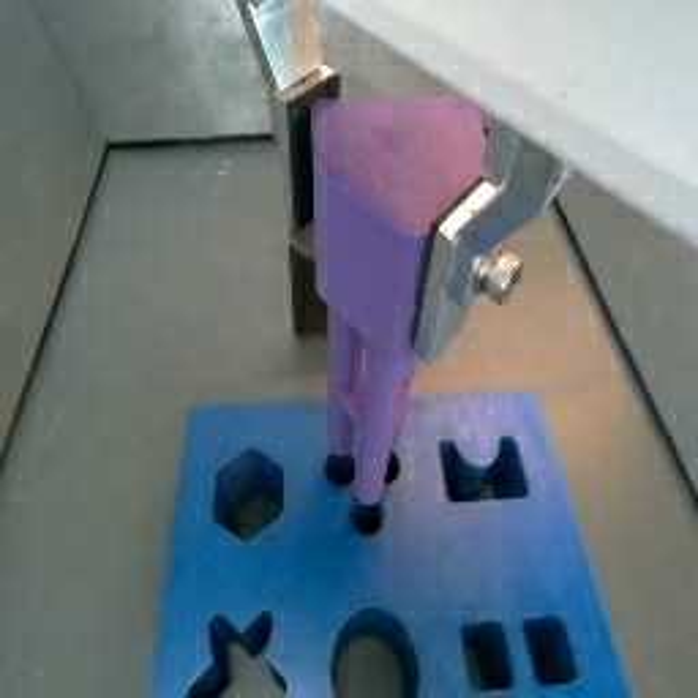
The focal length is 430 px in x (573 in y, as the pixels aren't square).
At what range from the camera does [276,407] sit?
0.274 metres

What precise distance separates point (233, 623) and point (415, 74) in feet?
1.585

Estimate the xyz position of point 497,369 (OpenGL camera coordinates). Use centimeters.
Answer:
(13.1, -1.1, -35.7)

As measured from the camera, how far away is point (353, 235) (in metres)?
0.143

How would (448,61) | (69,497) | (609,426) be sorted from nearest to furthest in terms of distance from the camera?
1. (448,61)
2. (69,497)
3. (609,426)

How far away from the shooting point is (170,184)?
0.462 meters

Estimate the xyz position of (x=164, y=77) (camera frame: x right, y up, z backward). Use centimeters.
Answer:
(-19.9, 23.4, -48.0)

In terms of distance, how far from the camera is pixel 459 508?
0.807 ft

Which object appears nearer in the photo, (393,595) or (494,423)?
(393,595)

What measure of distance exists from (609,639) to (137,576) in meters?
0.271

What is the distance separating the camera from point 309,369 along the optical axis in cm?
35.1

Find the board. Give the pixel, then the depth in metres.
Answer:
(576, 560), 0.233 metres

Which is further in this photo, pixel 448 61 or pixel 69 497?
pixel 69 497

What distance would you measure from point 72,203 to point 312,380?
285 millimetres

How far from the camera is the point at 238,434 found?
0.865ft

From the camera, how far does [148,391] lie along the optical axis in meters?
0.336

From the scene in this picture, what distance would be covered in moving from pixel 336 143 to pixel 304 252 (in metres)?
0.176

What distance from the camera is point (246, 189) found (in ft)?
1.517
